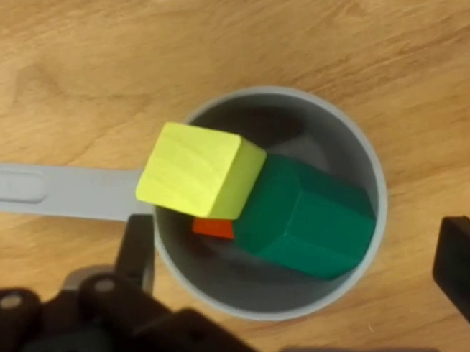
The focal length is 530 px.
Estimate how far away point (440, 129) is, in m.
0.24
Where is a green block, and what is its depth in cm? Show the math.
Pixel: (303, 226)
Opposite edges: (250, 196), (366, 248)
Size in pixels = √((366 - 250)² + (248 - 196)²) = 127 px
Physical size ≈ 4.6 cm
Distance from the camera = focal length · physical size / size in pixels = 530 · 4.6 / 127 = 19.2 cm
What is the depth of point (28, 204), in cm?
19.9
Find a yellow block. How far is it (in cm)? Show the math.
Pixel: (204, 164)
Opposite edges: (189, 214), (213, 130)
Size in pixels = √((213 - 189)² + (214 - 130)²) = 87 px
Physical size ≈ 2.9 cm
Distance from the camera = focal length · physical size / size in pixels = 530 · 2.9 / 87 = 17.7 cm
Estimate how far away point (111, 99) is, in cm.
25.3
